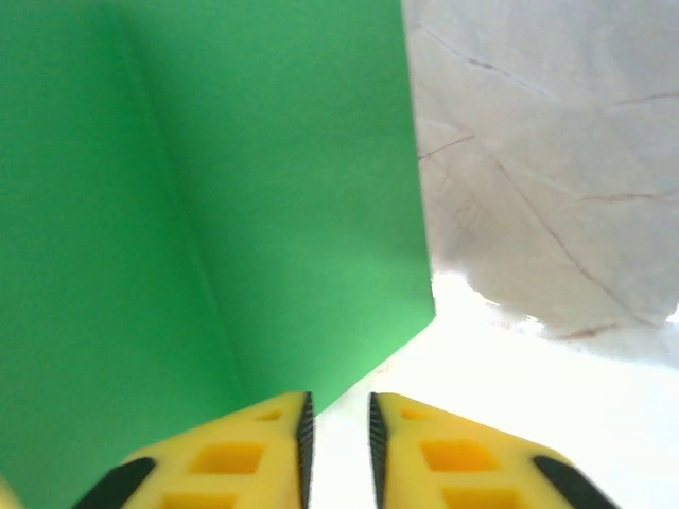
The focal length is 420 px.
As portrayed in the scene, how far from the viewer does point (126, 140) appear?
12.9cm

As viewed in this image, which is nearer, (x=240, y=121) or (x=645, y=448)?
(x=645, y=448)

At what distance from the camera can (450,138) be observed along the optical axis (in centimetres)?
9.0

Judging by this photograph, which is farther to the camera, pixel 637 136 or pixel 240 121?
pixel 240 121

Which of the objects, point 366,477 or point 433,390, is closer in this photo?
point 433,390

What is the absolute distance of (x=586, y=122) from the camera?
0.244 feet

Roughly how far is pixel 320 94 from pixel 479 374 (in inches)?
3.31

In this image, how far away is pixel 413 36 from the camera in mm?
85

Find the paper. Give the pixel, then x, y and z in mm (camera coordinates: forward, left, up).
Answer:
(212,191), at (139, 40, 21)

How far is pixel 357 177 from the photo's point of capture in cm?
10.6

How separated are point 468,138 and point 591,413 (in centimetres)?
7.1

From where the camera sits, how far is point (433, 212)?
0.100 m

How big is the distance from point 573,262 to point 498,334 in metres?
0.027

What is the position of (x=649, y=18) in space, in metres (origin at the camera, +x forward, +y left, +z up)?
(0.064, -0.049, 0.037)

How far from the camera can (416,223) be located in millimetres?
103

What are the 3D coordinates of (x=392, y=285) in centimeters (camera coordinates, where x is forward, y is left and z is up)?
(11.6, -1.6, -0.8)

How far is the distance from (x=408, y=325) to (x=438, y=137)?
5.4 centimetres

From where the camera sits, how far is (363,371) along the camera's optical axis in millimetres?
139
